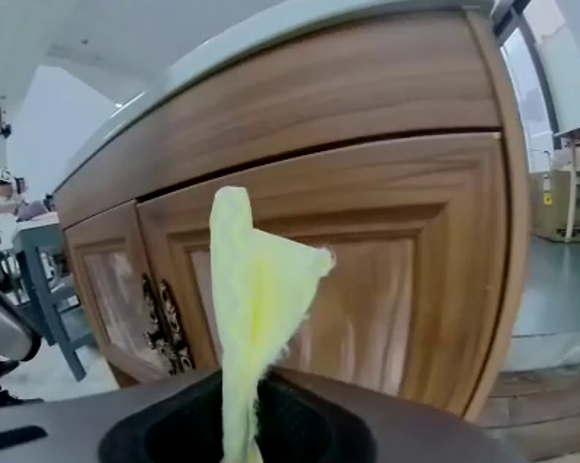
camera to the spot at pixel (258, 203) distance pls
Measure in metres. 0.141 metres
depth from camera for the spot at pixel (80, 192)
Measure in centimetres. 22.4 centimetres
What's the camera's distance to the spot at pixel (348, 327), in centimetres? 14.2 centimetres
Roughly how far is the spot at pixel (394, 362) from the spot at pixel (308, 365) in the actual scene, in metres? 0.065 metres
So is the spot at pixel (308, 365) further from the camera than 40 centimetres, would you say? no
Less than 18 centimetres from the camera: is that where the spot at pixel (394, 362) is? yes
